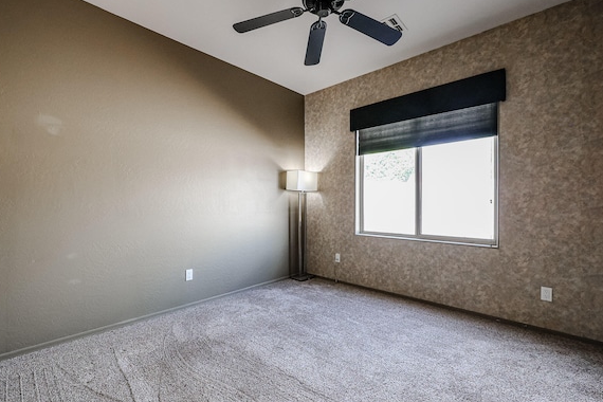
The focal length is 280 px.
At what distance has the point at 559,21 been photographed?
2.35 m

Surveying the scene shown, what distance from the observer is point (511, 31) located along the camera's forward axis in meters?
2.59

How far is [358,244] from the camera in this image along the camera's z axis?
3.76 meters

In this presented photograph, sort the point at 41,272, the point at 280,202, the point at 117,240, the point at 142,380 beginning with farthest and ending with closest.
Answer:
the point at 280,202 > the point at 117,240 > the point at 41,272 > the point at 142,380

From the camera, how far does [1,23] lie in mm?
2055

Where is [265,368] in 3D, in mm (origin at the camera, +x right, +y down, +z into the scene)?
(-246, 1134, 1902)

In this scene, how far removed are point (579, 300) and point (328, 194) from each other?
278 cm

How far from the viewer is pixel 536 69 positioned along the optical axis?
2454 mm

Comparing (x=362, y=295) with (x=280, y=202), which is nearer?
(x=362, y=295)

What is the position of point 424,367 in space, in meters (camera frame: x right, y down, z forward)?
(0.84, 1.14, 1.90)

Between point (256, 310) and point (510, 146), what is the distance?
2932mm

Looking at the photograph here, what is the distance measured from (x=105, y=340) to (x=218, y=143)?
2.16 m

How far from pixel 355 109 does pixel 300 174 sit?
1131 mm

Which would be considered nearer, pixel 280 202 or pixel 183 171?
pixel 183 171

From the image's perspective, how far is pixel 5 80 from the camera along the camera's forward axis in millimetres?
2062

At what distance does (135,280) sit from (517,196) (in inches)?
142

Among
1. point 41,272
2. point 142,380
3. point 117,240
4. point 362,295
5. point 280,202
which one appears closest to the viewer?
point 142,380

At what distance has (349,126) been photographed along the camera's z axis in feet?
12.7

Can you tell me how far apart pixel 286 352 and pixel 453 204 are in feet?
7.54

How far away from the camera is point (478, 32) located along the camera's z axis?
2.75 metres

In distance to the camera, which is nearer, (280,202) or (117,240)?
(117,240)

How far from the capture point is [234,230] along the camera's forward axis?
3.46 m

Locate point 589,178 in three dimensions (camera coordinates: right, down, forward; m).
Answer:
(2.30, -0.18, 2.21)
